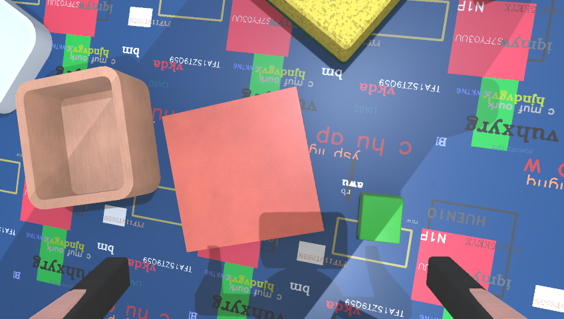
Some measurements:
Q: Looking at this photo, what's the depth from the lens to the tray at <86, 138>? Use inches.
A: 9.7 inches
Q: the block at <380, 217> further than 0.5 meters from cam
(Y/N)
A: N
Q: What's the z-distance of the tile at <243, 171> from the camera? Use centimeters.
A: 22.7 centimeters
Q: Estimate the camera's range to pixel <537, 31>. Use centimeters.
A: 20.3 centimeters
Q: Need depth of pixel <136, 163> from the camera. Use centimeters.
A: 21.4 centimeters
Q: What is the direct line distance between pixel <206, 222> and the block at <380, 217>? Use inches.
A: 4.8 inches
